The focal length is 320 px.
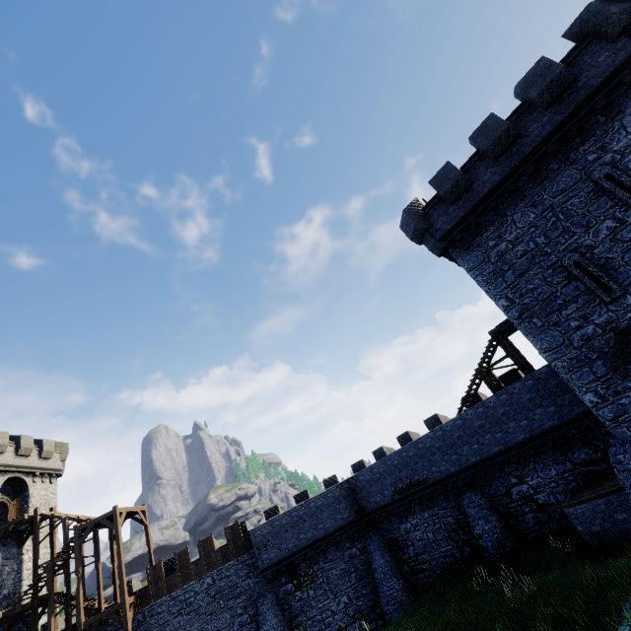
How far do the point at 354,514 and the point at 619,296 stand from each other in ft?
68.3

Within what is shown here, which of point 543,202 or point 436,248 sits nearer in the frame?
point 543,202

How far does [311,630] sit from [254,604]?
4.04 meters

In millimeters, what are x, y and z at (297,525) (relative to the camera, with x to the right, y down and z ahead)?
(-1337, 15429, 23125)

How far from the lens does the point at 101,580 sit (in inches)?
936

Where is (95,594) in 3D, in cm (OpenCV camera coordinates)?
(-5574, 7046, 7981)

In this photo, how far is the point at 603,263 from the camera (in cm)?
1240

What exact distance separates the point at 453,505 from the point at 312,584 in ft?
37.4

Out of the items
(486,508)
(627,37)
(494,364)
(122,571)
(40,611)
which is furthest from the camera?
(40,611)

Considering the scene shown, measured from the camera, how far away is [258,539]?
2294 cm

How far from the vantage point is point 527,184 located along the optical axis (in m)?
14.4

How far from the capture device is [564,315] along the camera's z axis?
1316 centimetres

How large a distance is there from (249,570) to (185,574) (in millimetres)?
4668

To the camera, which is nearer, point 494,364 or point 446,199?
point 446,199

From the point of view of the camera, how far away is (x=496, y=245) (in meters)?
15.1

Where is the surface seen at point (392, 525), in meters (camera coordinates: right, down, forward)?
(5.36, 14.52, 21.86)

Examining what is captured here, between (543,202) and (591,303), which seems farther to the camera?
(543,202)

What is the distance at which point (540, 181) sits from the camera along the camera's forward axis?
13.9 meters

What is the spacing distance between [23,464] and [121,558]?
15127 mm

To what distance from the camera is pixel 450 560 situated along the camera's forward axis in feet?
62.6

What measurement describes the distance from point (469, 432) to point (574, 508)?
548cm

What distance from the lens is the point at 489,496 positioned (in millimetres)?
17828

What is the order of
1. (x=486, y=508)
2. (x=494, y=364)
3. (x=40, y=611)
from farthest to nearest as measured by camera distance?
(x=40, y=611)
(x=494, y=364)
(x=486, y=508)
